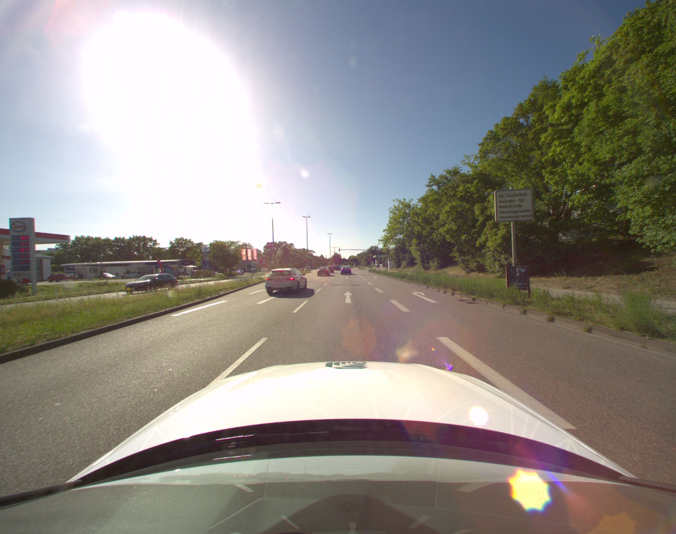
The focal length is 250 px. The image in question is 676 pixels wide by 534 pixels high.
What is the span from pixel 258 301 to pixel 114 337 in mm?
5757

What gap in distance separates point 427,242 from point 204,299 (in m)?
27.4

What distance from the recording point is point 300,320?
716 centimetres

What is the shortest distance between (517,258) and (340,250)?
50659mm

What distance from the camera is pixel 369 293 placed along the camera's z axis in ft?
45.2

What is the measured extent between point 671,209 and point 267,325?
12.7m

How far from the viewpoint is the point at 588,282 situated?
1082 centimetres

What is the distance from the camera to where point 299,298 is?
11.8m

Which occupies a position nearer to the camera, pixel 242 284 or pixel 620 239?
pixel 620 239

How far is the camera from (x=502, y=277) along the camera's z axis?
426 inches

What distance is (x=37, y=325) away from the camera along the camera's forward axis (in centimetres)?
557

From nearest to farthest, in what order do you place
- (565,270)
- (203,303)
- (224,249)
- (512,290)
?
(512,290), (203,303), (565,270), (224,249)

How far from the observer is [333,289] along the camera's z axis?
1629 cm

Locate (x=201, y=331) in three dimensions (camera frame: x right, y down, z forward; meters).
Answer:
(-3.34, 1.53, 5.96)

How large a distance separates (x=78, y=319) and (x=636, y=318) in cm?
1254

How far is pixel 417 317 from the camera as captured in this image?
24.1 feet

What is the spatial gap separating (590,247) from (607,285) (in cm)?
643

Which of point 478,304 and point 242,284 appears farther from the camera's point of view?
point 242,284

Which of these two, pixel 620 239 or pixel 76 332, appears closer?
pixel 76 332

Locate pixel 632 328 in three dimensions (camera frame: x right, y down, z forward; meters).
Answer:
(5.62, 1.20, 4.91)

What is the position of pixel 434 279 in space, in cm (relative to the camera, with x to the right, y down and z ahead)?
(561, 86, 1540)

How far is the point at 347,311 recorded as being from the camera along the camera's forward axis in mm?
8466

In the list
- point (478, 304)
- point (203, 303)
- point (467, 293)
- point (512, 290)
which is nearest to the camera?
point (512, 290)
